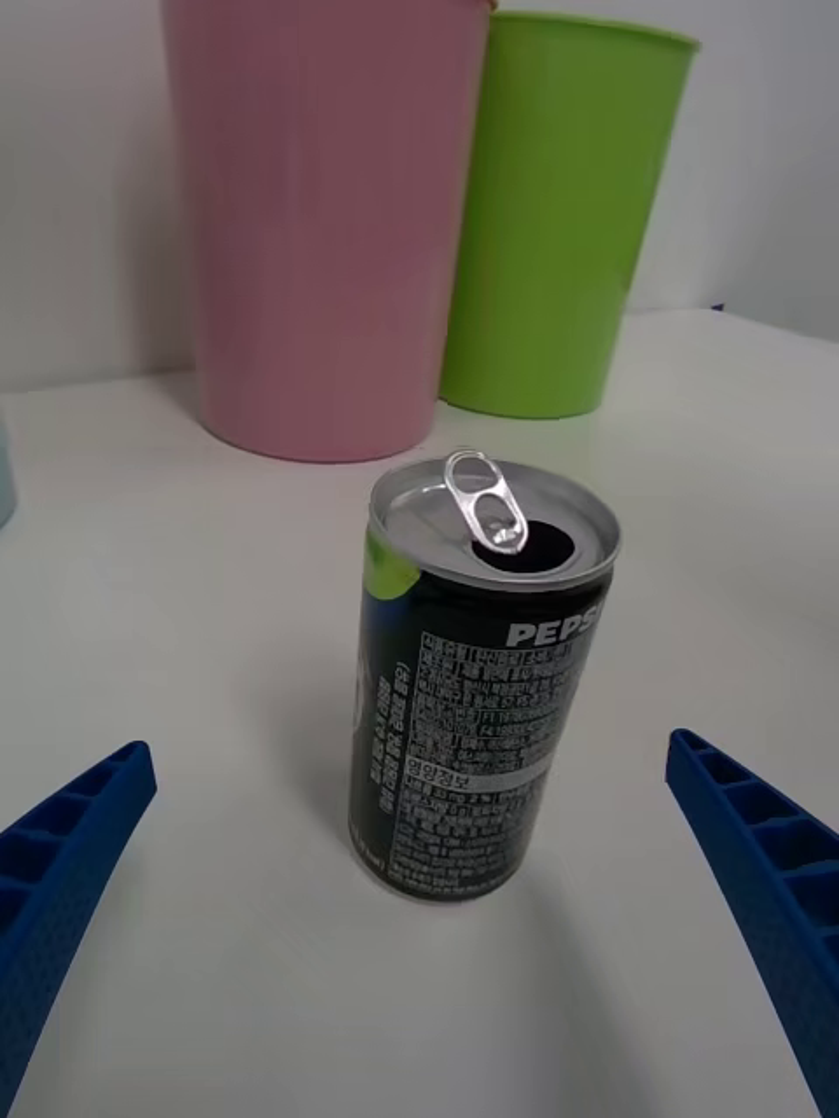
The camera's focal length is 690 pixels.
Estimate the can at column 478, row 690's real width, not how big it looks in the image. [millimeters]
Just about 48 mm.
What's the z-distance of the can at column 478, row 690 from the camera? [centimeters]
13.7 cm or so.
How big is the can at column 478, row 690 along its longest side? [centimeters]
11.4 cm end to end.
